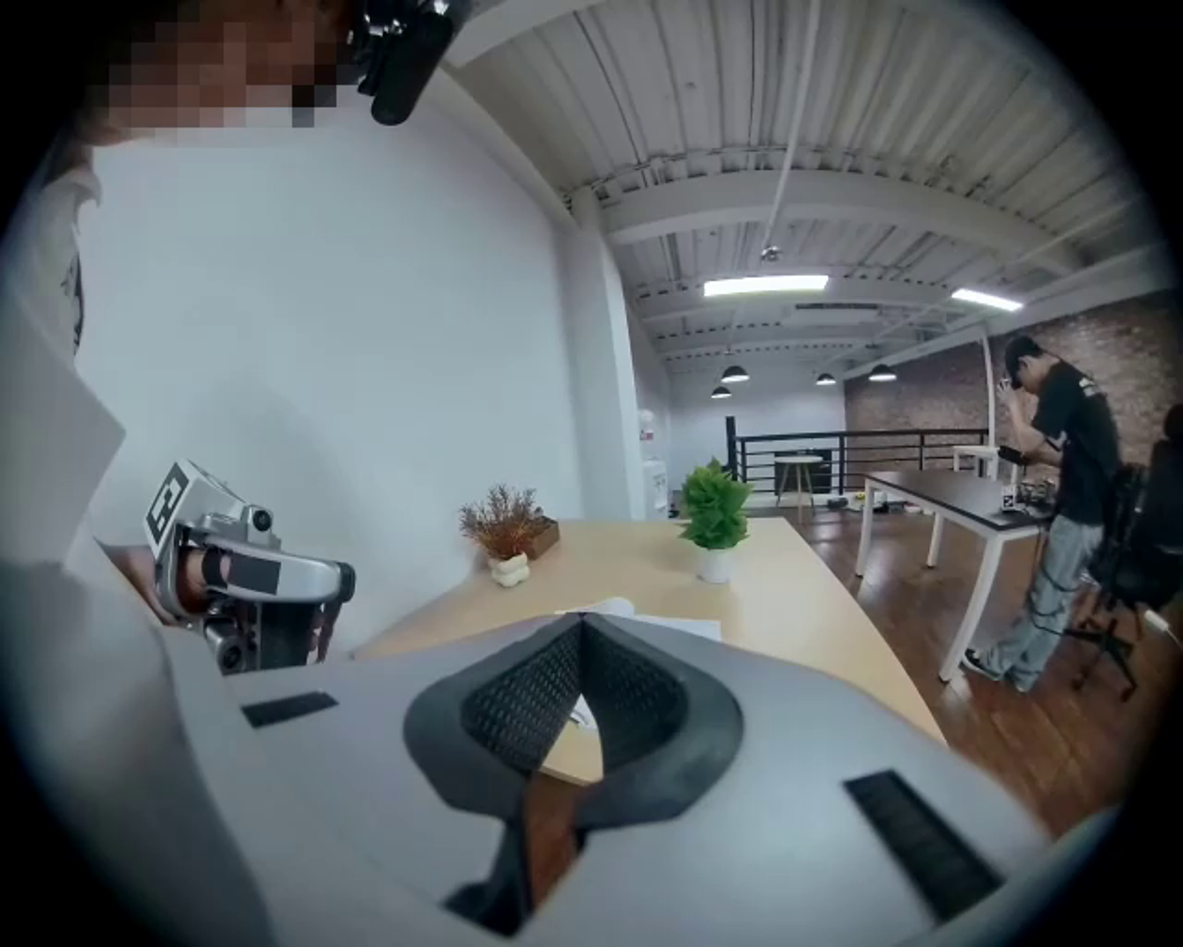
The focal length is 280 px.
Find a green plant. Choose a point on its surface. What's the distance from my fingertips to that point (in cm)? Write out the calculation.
Where the fingertips would meet: pixel (571, 606), depth ≈ 10.7 cm
Green plant: pixel (712, 498), depth ≈ 57.4 cm
Forward = object depth − fingertip depth = 57.4 − 10.7 = 46.7 cm
Right of the fingertips ≈ 27.4 cm
Down from the fingertips ≈ -0.2 cm
Total distance = √(forward² + right² + down²) = √(46.7² + 27.4² + (-0.2)²) = 54.1 cm
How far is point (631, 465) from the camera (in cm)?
180.8
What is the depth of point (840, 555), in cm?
207.0
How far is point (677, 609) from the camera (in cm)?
54.4
